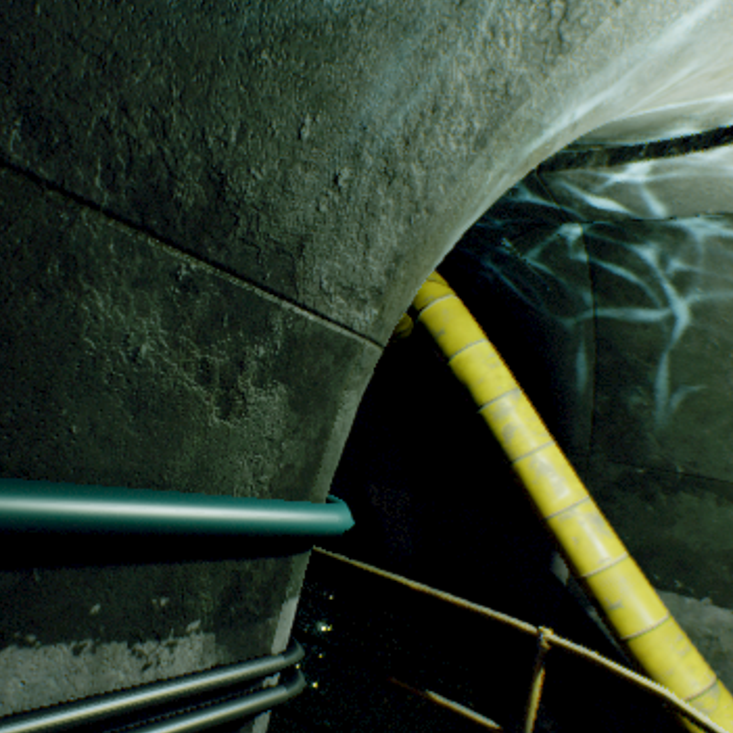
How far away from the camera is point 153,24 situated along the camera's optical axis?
1.22 metres

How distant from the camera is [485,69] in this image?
194cm

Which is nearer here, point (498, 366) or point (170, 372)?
point (170, 372)

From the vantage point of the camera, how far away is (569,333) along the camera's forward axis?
242 inches

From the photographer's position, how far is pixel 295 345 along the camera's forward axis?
6.35 ft

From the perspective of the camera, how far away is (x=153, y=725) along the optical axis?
5.22 feet

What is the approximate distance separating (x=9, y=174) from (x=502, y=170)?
1.64 metres

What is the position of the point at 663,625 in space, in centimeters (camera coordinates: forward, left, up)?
(508, -203, -185)

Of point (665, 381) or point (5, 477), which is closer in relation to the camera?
point (5, 477)

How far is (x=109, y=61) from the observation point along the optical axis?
46.7 inches

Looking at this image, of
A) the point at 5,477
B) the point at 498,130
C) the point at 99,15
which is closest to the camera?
the point at 99,15

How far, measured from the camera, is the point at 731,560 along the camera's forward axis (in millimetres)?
5732

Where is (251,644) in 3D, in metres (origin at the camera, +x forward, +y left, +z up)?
(2.06, 0.37, -0.88)

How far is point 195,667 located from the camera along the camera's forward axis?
1839 mm

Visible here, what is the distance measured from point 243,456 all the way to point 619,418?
499 centimetres

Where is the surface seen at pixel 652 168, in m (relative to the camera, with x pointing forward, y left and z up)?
(4.08, -1.53, 1.09)

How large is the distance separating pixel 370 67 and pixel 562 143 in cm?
115

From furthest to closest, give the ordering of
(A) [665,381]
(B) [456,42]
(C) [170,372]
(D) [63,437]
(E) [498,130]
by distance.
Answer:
1. (A) [665,381]
2. (E) [498,130]
3. (B) [456,42]
4. (C) [170,372]
5. (D) [63,437]

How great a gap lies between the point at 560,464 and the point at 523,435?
0.35m

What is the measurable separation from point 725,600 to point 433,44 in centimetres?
541

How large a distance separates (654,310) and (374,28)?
4.59 metres

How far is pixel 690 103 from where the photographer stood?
3321 mm

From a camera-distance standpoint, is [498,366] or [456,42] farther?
[498,366]
